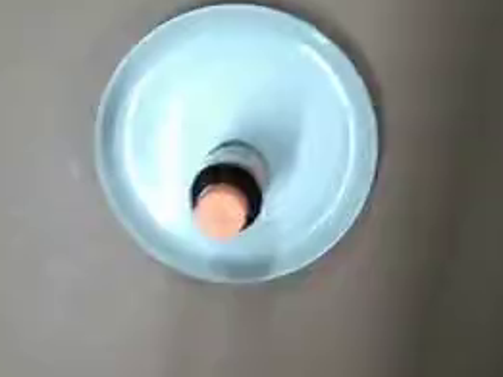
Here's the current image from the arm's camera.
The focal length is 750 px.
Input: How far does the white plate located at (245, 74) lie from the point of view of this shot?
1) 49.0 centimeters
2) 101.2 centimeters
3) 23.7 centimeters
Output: 1) 49.0 centimeters
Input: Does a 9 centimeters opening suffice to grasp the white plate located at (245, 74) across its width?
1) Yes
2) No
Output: 2) No
